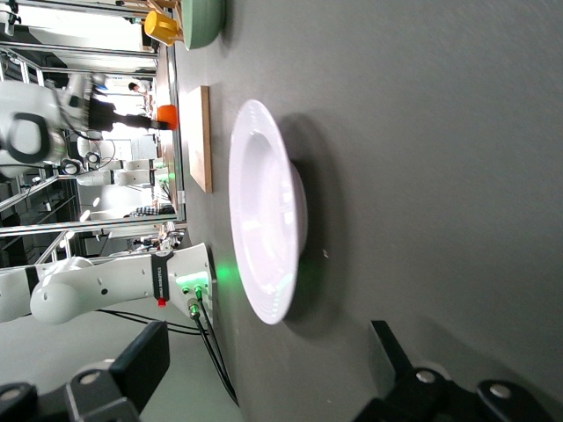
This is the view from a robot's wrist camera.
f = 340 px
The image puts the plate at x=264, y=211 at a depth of 38.1 centimetres.
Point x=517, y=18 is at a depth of 12.4 centimetres.
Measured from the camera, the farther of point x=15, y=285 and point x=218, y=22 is point x=15, y=285.
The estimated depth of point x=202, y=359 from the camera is 85.6 centimetres.
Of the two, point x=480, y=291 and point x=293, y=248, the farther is point x=293, y=248.
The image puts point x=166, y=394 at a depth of 75.3 centimetres.
